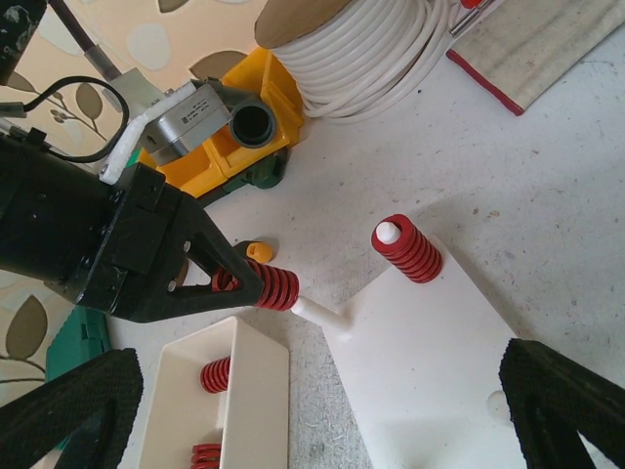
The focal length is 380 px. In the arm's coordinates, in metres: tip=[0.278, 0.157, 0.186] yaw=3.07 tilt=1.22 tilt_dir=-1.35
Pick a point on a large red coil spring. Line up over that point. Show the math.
Large red coil spring: at (413, 254)
Spot straight below the gripper: (513, 446)
Offset right in the image ≈ -0.019 m
Offset up in the image ≈ 0.110 m
Image right, in the arm's axes = (cos(yaw), sin(yaw)) = (cos(3.07), sin(3.07)) = (-0.997, 0.072)
Image up, in the arm's axes = (-sin(yaw), cos(yaw)) = (-0.072, -0.997)
Move = offset right × image right + offset up × image up = -0.019 × (-0.997, 0.072) + 0.110 × (-0.072, -0.997) = (0.011, -0.111) m
Target = tip + move = (0.278, 0.157) + (0.011, -0.111) = (0.289, 0.046) m
Distance to move = √(0.011² + (-0.111)²) = 0.112 m
Lined up before moving (within 0.02 m)? 0.112 ≥ 0.02, so no
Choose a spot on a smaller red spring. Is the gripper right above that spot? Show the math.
Smaller red spring: at (216, 373)
Spot straight below the gripper: (513, 446)
Offset right in the image ≈ -0.237 m
Offset up in the image ≈ 0.078 m
Image right, in the arm's axes = (cos(yaw), sin(yaw)) = (cos(3.07), sin(3.07)) = (-0.997, 0.072)
Image up, in the arm's axes = (-sin(yaw), cos(yaw)) = (-0.072, -0.997)
Move = offset right × image right + offset up × image up = -0.237 × (-0.997, 0.072) + 0.078 × (-0.072, -0.997) = (0.231, -0.095) m
Target = tip + move = (0.278, 0.157) + (0.231, -0.095) = (0.509, 0.062) m
Distance to move = √(0.231² + (-0.095)²) = 0.250 m
Lined up (within 0.02 m)? 0.250 ≥ 0.02, so no
